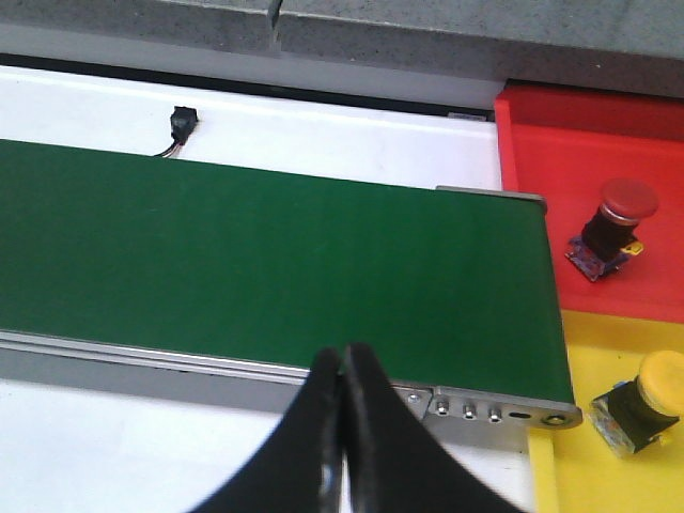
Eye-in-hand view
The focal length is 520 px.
Prompt: When the yellow button at pixel (661,373) is moved to the red button at pixel (631,198), is the motion up or down in the image?
Response: up

Prompt: In a straight line, is the yellow tray at pixel (580,478) within 5.6 inches of where the gripper's fingertips are?
Response: no

Prompt: Considering only the image, should the yellow button at pixel (661,373) be slid left or right to align with the gripper?
Response: left

Prompt: Should the gripper translate right or left in the image frame to decrease separation from the red button at pixel (631,198)?
Response: right

